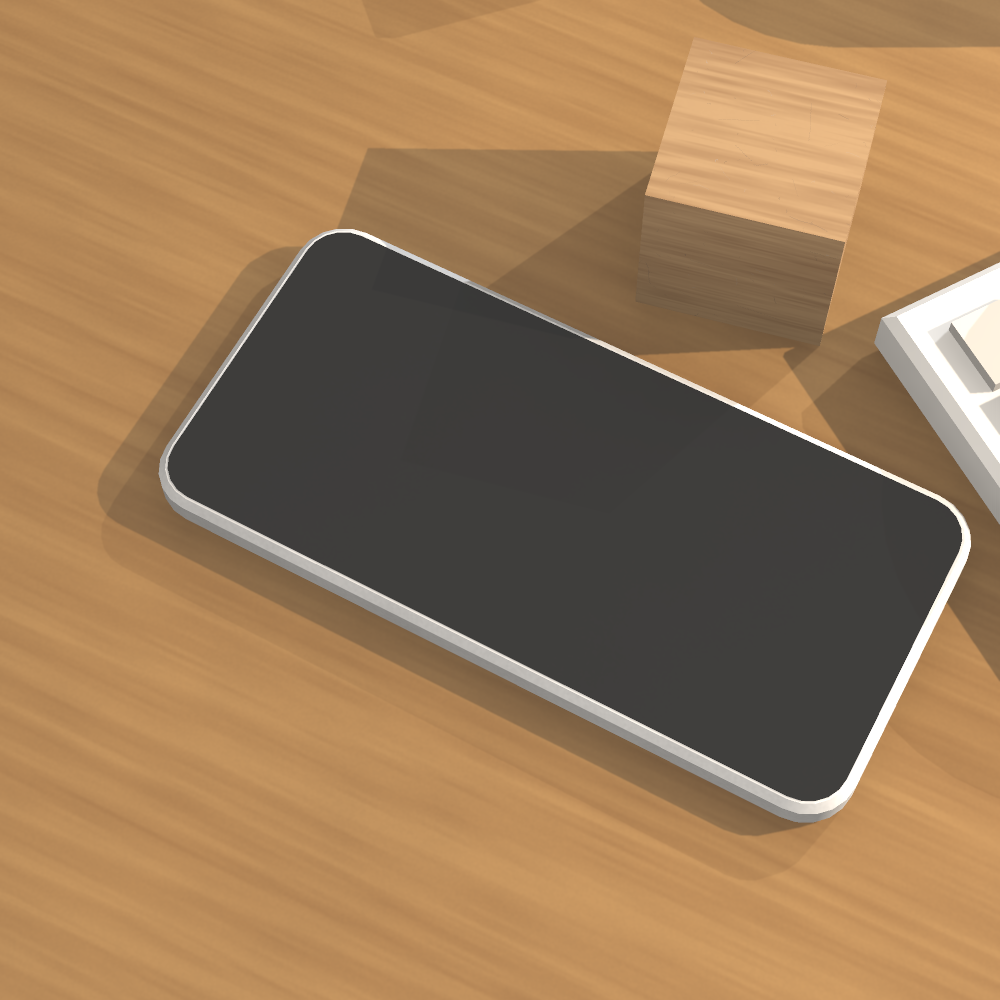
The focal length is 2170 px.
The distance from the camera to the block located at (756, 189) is 41.9 cm.
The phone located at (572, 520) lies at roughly 42.3 cm from the camera.
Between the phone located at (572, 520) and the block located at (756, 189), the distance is 7.3 cm.
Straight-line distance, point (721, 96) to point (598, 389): 6.3 cm.
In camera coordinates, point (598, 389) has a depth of 43.6 cm.
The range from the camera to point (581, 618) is 41.4 cm.
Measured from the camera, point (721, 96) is 42.9 cm away.
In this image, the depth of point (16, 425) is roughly 44.3 cm.
